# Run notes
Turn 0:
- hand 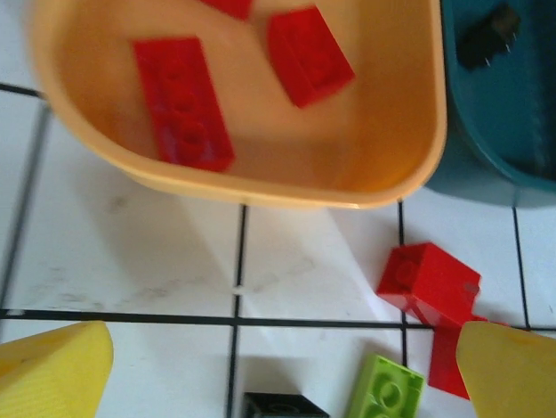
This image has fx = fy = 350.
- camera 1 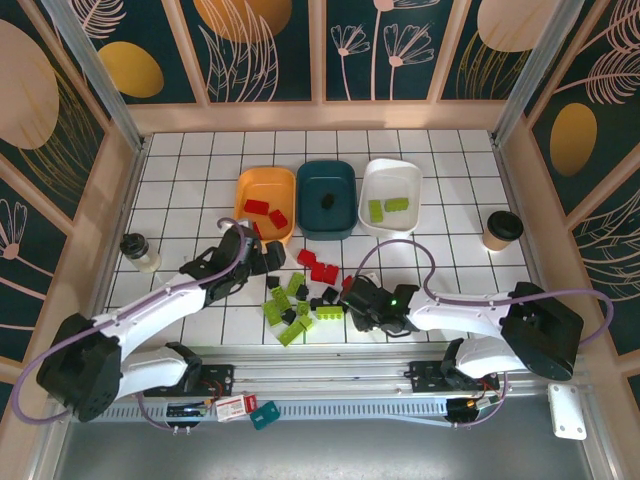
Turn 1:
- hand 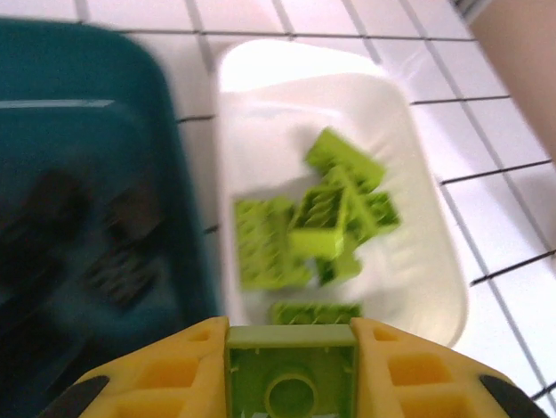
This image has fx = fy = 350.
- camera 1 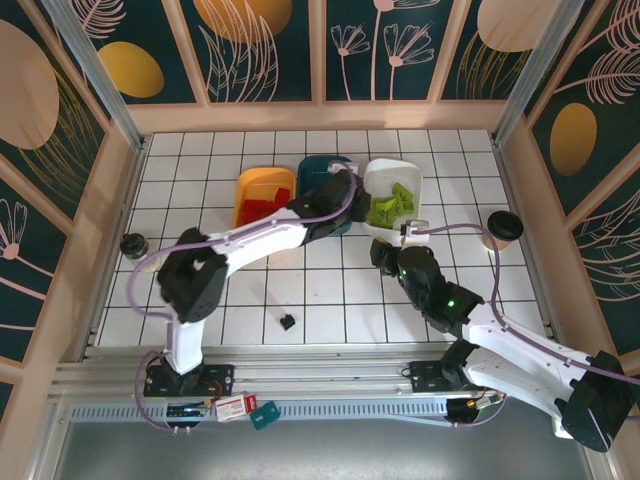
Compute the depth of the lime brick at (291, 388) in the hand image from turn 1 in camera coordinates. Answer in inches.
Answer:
3.2 inches.
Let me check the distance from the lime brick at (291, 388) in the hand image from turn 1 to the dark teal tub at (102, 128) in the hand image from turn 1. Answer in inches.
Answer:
9.8 inches.
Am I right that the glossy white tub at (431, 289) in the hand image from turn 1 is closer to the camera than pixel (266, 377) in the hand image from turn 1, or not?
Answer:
No.
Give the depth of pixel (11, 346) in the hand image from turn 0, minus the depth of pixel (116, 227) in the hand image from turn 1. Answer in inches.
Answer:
-5.3 inches.
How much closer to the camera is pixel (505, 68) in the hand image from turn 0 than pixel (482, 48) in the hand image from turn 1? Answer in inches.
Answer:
11.0 inches.
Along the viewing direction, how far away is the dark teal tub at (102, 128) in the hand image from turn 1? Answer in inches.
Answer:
10.4 inches.
